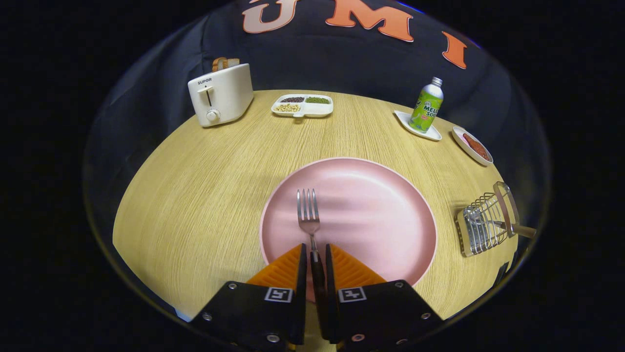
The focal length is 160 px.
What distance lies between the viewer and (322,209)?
0.186 m

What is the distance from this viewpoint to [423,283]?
118 mm

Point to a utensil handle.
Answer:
(517, 229)

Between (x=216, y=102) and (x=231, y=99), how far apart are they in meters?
0.036

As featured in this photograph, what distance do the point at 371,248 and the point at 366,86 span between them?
2.224 feet

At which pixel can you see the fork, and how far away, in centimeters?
(308, 215), 17.5 centimeters

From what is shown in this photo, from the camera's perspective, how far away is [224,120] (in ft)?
1.006

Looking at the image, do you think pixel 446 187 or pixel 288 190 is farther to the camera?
pixel 446 187

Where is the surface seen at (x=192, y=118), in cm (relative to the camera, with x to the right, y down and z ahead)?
(-40.4, -24.0, 36.2)

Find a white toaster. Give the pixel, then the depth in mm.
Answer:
(222, 95), 251 mm

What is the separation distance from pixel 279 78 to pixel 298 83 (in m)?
0.096

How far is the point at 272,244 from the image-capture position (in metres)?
0.144

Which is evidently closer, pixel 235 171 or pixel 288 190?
pixel 288 190

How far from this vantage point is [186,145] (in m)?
0.269

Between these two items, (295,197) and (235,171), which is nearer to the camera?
(295,197)

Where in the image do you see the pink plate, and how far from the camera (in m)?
(381,205), 0.192 m

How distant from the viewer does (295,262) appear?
0.110 meters

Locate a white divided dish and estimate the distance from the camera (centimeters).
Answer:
(302, 105), 36.0 centimeters

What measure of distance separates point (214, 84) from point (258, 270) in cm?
38.1

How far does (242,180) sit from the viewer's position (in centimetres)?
21.6

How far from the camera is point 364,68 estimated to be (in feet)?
1.503

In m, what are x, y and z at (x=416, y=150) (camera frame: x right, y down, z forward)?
(0.217, -0.081, 0.294)

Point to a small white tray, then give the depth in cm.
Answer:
[433,135], 34.5 cm
